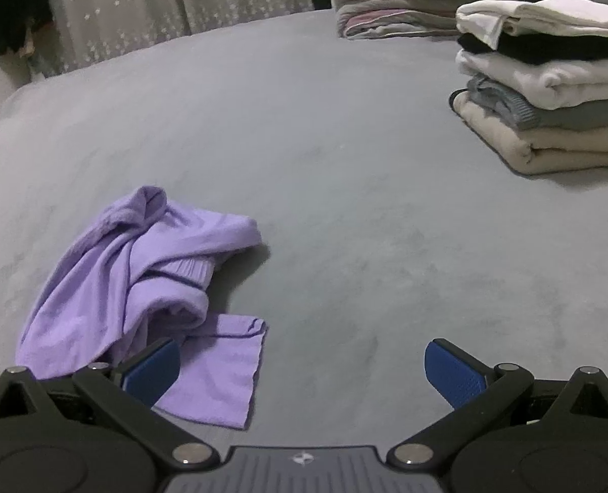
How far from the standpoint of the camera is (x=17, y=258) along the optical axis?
34.8 centimetres

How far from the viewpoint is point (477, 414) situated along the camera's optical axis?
62mm

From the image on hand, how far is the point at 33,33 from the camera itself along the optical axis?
1.745 metres

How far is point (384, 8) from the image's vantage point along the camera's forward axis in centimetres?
79.6

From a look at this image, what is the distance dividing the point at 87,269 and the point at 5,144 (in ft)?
2.779

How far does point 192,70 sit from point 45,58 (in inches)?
87.93

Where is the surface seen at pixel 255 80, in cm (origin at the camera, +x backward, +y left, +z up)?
(-64.3, 8.8, 30.5)

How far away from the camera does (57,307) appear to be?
0.210m

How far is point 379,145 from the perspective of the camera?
0.407 metres

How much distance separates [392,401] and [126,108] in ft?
2.373

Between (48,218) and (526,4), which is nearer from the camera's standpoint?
(526,4)

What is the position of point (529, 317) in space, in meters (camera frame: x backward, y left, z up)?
(-0.215, -0.149, -0.046)

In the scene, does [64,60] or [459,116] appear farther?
[64,60]

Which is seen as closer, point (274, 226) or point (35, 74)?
point (274, 226)

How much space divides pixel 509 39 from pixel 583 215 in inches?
7.06

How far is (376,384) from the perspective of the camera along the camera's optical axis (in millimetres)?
201

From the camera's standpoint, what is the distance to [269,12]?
209.0 centimetres
